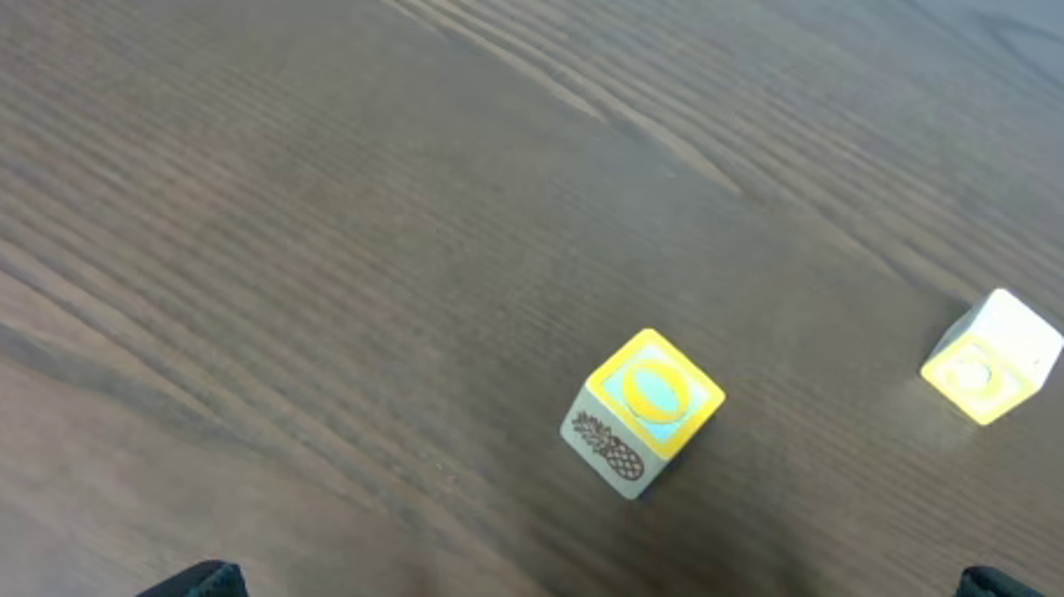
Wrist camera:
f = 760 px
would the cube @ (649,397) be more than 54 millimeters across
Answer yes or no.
No.
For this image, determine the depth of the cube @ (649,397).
The cube @ (649,397) has a depth from the camera of 19.7 centimeters.
